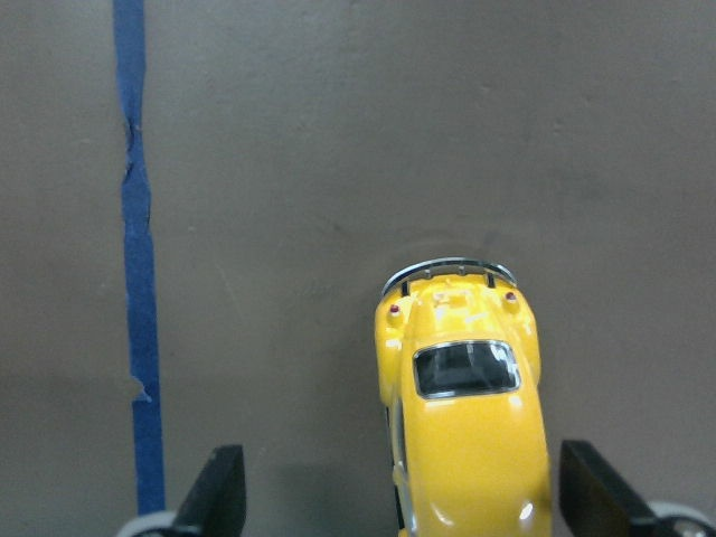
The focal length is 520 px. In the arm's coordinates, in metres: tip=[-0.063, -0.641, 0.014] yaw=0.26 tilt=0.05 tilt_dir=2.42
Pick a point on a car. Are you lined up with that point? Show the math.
Car: at (455, 329)
Spot straight below the gripper: (399, 459)
Error right in the picture ≈ 0.015 m
Error up in the picture ≈ 0.042 m
Picture right, in the arm's axes = (cos(yaw), sin(yaw)) = (cos(0.26), sin(0.26)) = (0.966, 0.257)
Picture up, in the arm's axes = (-sin(yaw), cos(yaw)) = (-0.257, 0.966)
Move = error right × picture right + error up × picture up = 0.015 × (0.966, 0.257) + 0.042 × (-0.257, 0.966) = (0.004, 0.044) m
Goal = tip + move = (-0.063, -0.641) + (0.004, 0.044) = (-0.059, -0.597) m
Length of the move = √(0.004² + 0.044²) = 0.044 m
Lined up (within 0.02 m)? 0.044 ≥ 0.02, so no
